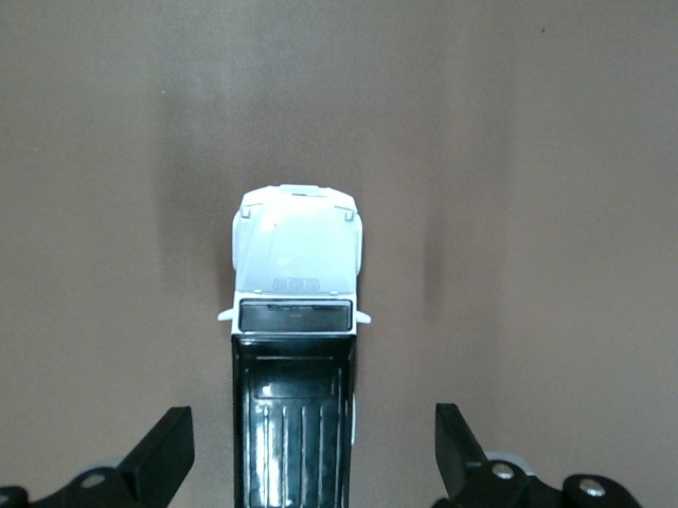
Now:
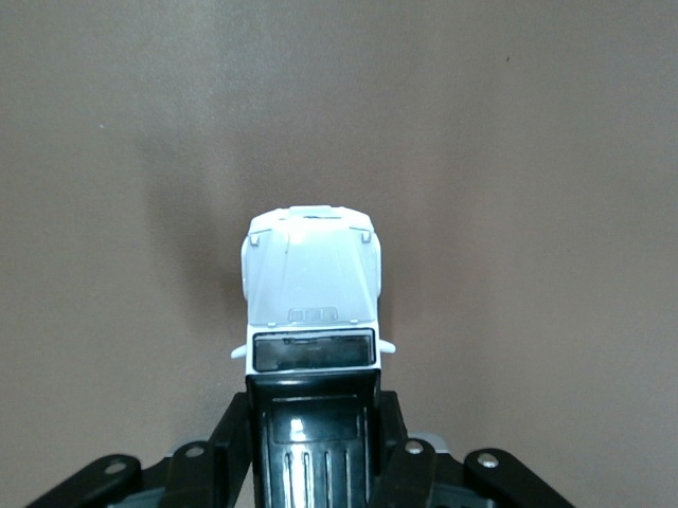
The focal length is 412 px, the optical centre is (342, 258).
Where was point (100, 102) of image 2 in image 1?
[162, 69]
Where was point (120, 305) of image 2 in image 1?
[175, 258]
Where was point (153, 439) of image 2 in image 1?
[201, 384]
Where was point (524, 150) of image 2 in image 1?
[557, 119]
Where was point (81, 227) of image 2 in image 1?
[142, 184]
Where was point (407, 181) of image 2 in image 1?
[442, 147]
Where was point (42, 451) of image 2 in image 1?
[105, 389]
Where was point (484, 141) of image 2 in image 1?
[518, 109]
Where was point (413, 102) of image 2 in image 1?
[450, 71]
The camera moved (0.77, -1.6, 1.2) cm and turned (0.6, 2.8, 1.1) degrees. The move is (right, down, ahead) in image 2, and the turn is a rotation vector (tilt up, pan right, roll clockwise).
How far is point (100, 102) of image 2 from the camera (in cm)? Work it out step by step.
In image 1: (162, 69)
Lens distortion: small
Without the rotation = (162, 69) rotated by (-0.6, -2.8, -1.1) degrees = (135, 74)
Shift in x = 135 − 100 = 35 px
Pixels from centre = 135 − 342 = -207 px
Depth = (focal length × move right − pixels from centre × move ahead) / shift = (412 × 0.77 − (-207) × 1.2) / 35 = (317.24 − (-248.4)) / 35 = 565.64 / 35 = 16.2 cm
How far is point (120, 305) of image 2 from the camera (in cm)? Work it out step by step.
In image 1: (175, 258)
Lens distortion: small
Without the rotation = (175, 258) rotated by (-0.6, -2.8, -1.1) degrees = (151, 266)
Shift in y = 266 − 305 = -39 px
Pixels from centre = 266 − 258 = 8 px
Depth = (focal length × move down − pixels from centre × move ahead) / shift = (412 × (-1.6) − 8 × 1.2) / (-39) = (-659.2 − 9.6) / (-39) = -668.8 / (-39) = 17.1 cm
